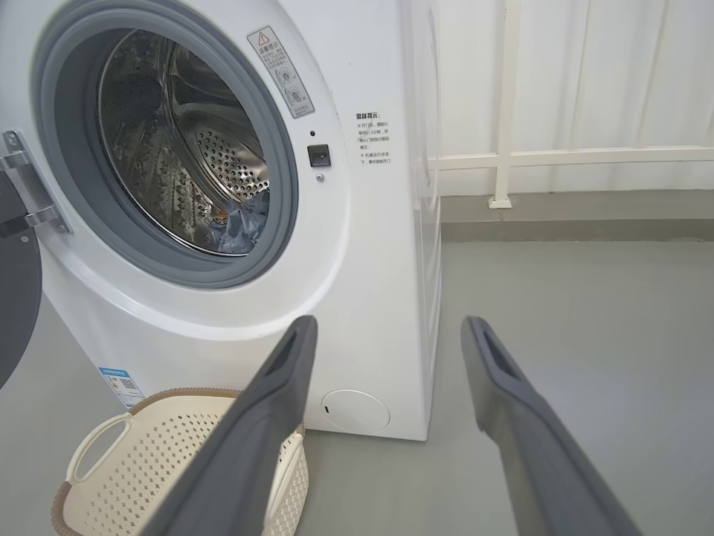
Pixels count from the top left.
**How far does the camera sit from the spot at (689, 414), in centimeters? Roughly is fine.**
About 52 cm

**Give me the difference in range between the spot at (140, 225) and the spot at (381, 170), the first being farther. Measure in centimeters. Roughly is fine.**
About 19 cm

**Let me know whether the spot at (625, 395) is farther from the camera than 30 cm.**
Yes

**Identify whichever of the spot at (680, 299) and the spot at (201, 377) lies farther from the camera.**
The spot at (680, 299)

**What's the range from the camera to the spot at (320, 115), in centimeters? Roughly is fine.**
About 34 cm

